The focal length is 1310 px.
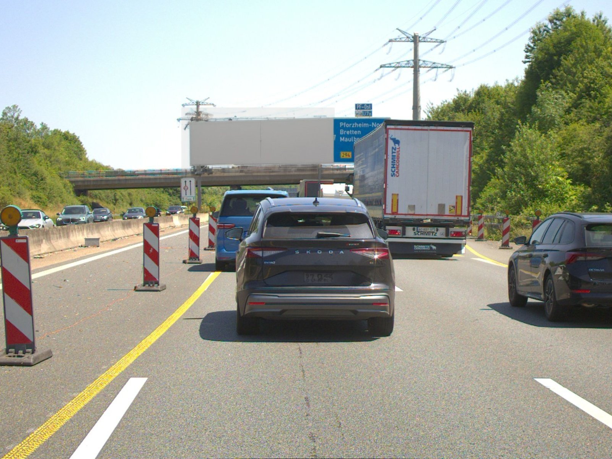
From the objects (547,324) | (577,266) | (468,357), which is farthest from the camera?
(547,324)

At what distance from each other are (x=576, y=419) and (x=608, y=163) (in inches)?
2087

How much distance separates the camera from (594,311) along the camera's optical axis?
16581 millimetres

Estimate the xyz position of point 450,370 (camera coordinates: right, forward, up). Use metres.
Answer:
(1.36, 12.35, -1.32)

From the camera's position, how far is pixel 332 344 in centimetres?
1444

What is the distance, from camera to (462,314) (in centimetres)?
1854

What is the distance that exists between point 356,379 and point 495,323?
598cm

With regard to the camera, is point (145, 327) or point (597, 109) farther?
point (597, 109)

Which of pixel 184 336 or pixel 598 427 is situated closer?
pixel 598 427

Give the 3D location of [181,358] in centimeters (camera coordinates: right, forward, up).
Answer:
(-122, 1294, -126)

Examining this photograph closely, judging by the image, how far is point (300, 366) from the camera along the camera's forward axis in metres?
12.4

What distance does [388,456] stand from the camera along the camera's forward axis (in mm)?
8003

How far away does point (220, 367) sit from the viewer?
40.6ft

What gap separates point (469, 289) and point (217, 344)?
35.4ft

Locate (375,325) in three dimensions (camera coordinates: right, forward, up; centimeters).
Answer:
(78, 1468, -106)

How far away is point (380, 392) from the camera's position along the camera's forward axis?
35.3 ft

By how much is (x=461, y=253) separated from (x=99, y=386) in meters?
27.2

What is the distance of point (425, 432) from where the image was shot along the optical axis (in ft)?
29.0

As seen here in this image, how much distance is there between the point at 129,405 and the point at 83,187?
3308 millimetres

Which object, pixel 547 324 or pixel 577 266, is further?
pixel 547 324

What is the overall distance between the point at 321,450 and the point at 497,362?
16.4 feet

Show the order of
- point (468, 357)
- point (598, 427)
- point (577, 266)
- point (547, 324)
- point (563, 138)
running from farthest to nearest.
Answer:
point (563, 138) > point (547, 324) > point (577, 266) > point (468, 357) > point (598, 427)

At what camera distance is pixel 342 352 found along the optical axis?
1362 cm
